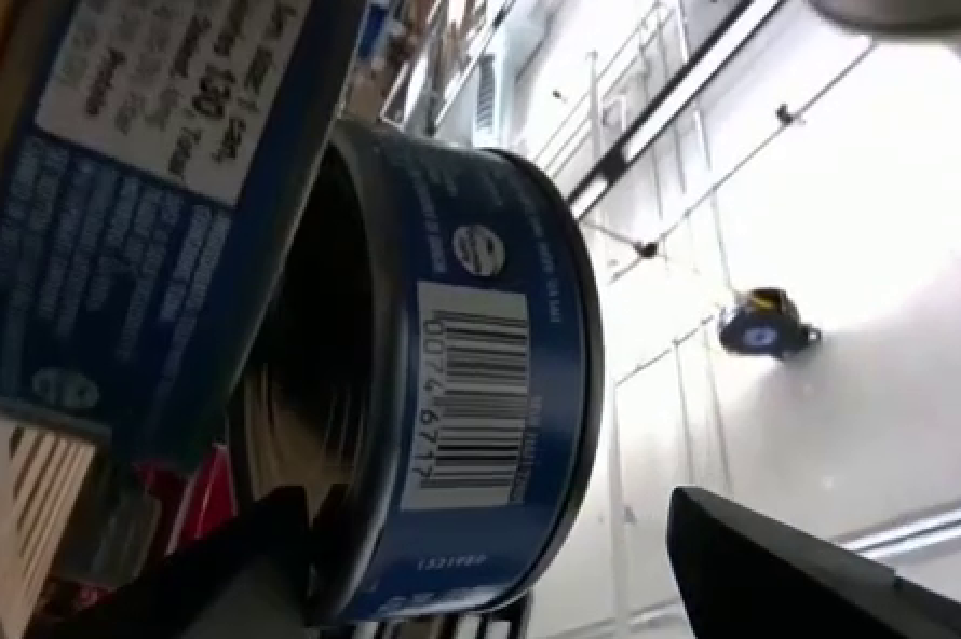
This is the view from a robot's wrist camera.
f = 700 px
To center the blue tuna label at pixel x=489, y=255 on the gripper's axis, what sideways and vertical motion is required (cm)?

Go 0.1 cm left and 3.9 cm up.

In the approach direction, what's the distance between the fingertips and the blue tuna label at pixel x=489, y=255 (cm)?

I'd say 1.0 cm.

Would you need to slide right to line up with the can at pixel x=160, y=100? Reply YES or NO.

NO

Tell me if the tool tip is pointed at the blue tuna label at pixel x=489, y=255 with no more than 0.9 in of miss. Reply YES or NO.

NO

